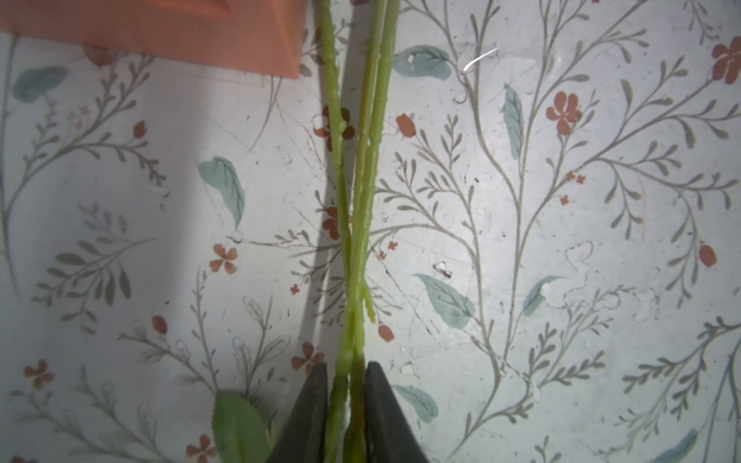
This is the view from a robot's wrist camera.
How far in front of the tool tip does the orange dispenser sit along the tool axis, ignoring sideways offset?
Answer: Approx. 3.3 cm.
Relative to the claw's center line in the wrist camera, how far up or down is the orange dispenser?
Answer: Up by 10.2 cm.
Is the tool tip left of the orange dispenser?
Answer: No.
